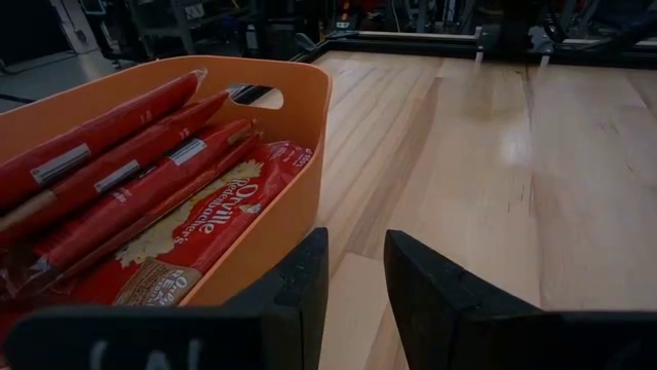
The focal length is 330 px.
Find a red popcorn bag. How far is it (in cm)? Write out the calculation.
Pixel: (74, 191)
Opposite edges: (105, 154), (121, 181)
Size in the image = √((121 - 105)² + (181 - 154)²) = 31 px
Real size ≈ 1.7 cm
Distance = focal length × real size / size in the image = 330 × 1.7 / 31 = 18.1 cm
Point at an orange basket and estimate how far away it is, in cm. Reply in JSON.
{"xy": [42, 119], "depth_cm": 22.6}
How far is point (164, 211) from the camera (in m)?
0.205
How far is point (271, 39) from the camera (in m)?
2.838
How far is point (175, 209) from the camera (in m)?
0.211
